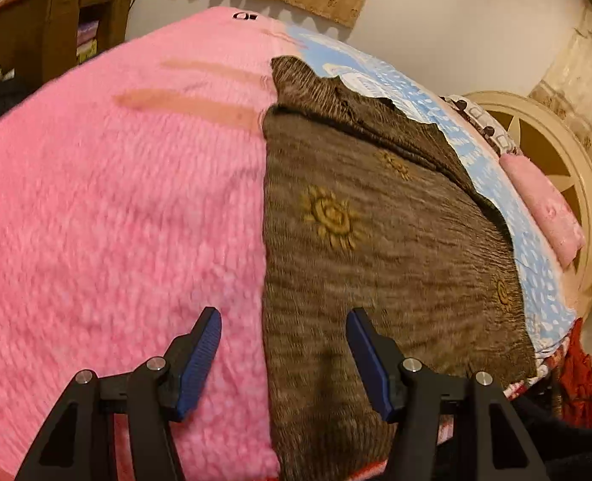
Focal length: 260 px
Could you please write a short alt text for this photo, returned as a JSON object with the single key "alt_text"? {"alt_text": "A brown garment with sun-like motifs lies on a bed beside a fluffy pink blanket, with black gripper fingers in the foreground."}
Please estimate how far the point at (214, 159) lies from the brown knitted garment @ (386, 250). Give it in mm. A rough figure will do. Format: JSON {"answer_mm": 134}
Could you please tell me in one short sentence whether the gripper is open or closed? The gripper is open.
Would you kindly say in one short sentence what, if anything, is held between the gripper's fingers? Nothing is held between the gripper's fingers.
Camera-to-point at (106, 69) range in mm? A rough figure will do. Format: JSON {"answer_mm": 194}
